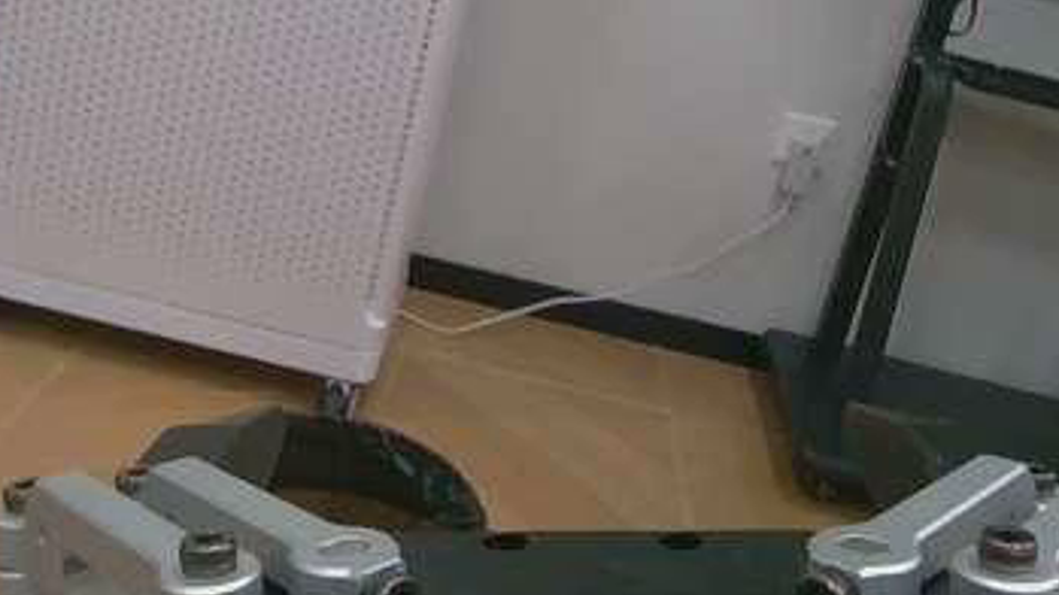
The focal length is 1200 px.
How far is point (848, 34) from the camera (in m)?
1.836
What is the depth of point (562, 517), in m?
1.417
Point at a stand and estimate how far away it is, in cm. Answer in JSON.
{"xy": [826, 371], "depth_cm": 179.2}
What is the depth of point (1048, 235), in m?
1.903
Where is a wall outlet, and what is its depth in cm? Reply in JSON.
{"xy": [799, 138], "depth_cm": 187.1}
